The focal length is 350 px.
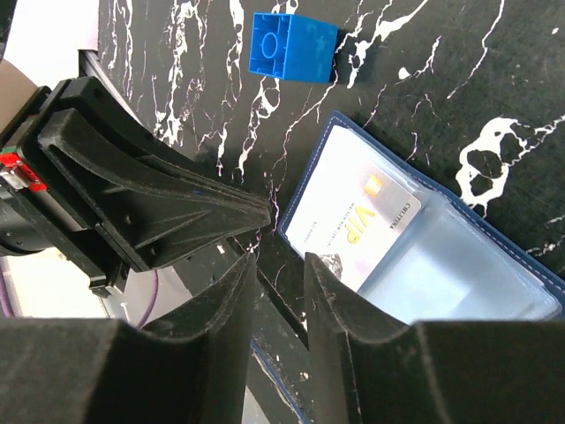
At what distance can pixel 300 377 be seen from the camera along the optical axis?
30.3 cm

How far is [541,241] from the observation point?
149mm

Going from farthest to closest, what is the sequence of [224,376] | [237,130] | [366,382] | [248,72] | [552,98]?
[237,130]
[248,72]
[552,98]
[224,376]
[366,382]

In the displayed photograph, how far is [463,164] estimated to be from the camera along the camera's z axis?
168 millimetres

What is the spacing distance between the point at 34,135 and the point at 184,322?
4.81 inches

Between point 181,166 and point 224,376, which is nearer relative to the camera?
point 224,376

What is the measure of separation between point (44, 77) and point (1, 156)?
21.44 inches

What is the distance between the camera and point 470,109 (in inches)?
6.33

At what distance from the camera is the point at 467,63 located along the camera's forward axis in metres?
0.16

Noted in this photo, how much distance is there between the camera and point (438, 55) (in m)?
0.17

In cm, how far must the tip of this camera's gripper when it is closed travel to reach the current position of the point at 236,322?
6.1

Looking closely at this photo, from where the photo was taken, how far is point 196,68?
327 millimetres

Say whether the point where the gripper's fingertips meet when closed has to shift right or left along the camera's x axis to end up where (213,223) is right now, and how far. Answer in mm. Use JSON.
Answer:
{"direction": "left", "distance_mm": 40}

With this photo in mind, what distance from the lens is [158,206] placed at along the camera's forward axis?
0.19 metres

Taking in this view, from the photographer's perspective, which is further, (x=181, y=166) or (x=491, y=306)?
(x=181, y=166)

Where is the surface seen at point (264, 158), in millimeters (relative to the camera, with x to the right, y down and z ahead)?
(-15, -46, 278)

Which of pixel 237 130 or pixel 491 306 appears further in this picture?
pixel 237 130

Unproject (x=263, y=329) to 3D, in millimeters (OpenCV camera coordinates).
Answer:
(-19, 109, 333)

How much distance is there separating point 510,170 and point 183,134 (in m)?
0.31

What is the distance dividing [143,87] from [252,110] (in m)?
0.22

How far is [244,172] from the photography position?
302 millimetres

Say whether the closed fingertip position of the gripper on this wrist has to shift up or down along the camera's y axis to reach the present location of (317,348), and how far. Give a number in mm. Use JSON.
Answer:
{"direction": "down", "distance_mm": 17}

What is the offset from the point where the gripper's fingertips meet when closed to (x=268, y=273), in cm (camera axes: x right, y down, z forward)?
(-1.1, 3.1, 15.4)

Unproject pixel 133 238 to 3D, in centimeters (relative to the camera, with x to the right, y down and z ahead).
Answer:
(-8.4, 1.3, 19.5)

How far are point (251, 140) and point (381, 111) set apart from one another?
12.4 centimetres

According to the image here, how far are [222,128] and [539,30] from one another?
0.24m

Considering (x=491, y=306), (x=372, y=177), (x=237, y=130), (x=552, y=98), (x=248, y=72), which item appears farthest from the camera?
(x=237, y=130)
